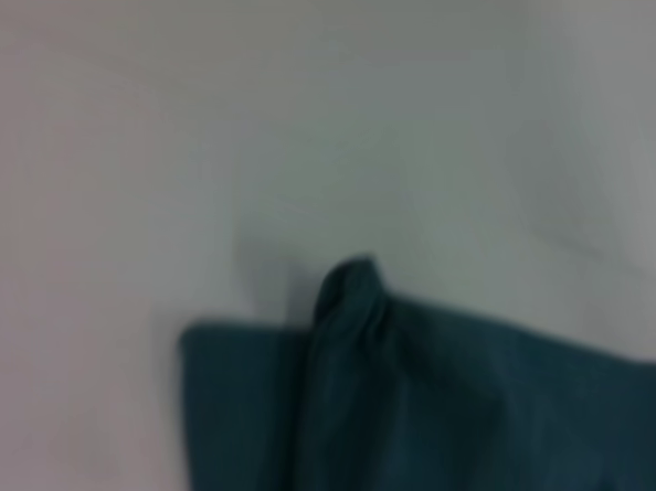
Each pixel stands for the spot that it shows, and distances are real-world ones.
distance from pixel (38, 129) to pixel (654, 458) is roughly 36 cm
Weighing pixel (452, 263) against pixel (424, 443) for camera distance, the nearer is pixel (424, 443).
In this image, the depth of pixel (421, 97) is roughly 44 cm.
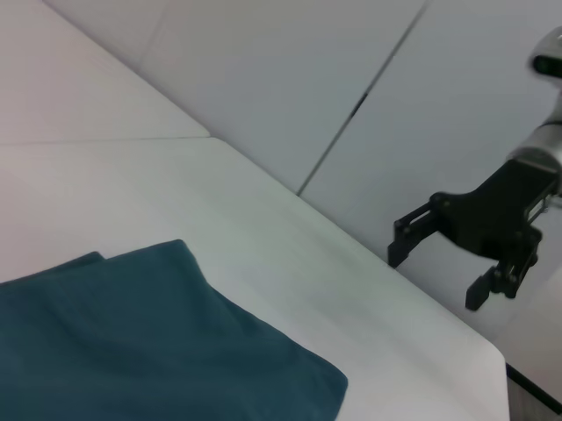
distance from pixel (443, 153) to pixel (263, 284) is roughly 38 cm
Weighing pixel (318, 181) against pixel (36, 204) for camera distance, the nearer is pixel (36, 204).
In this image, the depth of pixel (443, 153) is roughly 79 cm.
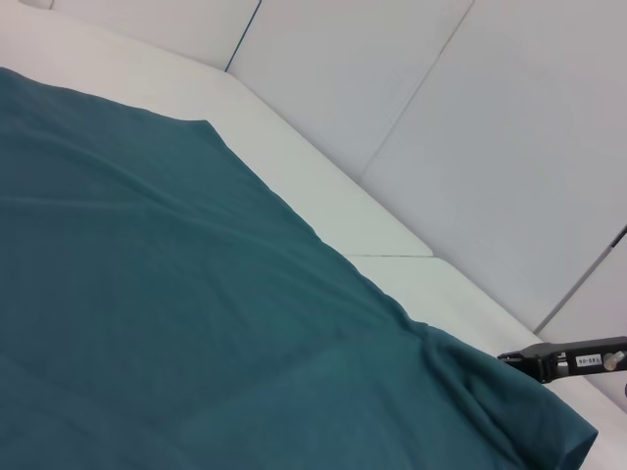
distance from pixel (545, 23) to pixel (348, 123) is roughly 34 cm
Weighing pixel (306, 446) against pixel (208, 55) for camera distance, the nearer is pixel (306, 446).
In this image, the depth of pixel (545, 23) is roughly 82 cm.
